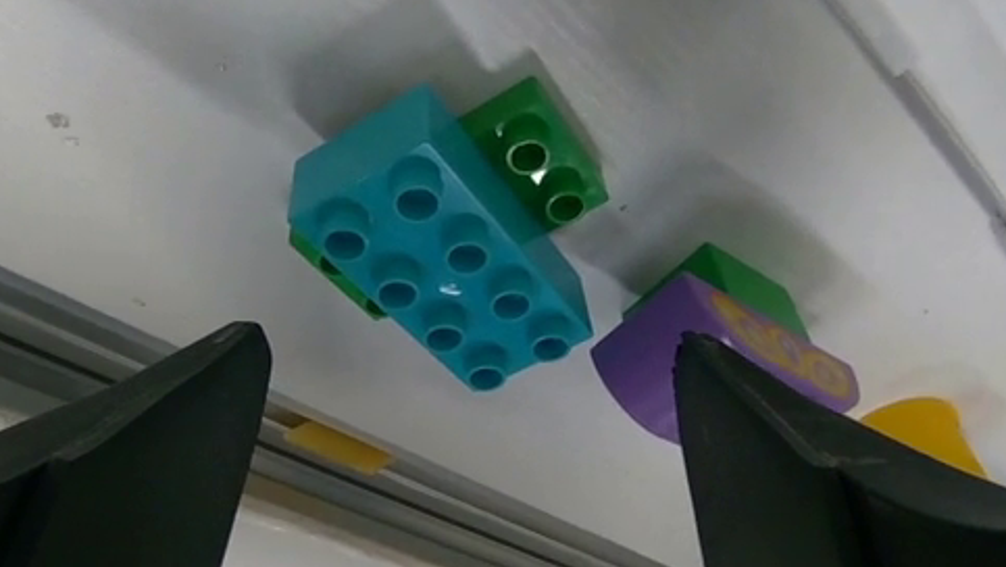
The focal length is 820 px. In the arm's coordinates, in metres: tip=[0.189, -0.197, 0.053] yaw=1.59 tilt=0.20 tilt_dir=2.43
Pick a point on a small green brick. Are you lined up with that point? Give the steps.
Small green brick: pixel (521, 132)
Where the gripper would land: (454, 283)
Offset right in the picture ≈ 0.016 m
Offset up in the picture ≈ 0.022 m
Picture right, in the arm's axes = (cos(yaw), sin(yaw)) = (cos(1.59), sin(1.59)) = (-0.019, 1.000)
Picture up, in the arm's axes = (-sin(yaw), cos(yaw)) = (-1.000, -0.019)
Move = offset right × picture right + offset up × picture up = 0.016 × (-0.019, 1.000) + 0.022 × (-1.000, -0.019) = (-0.022, 0.016) m
Goal = tip + move = (0.189, -0.197) + (-0.022, 0.016) = (0.167, -0.181) m
Length of the move = √((-0.022)² + 0.016²) = 0.027 m
Lined up (within 0.02 m)? 0.027 ≥ 0.02, so no
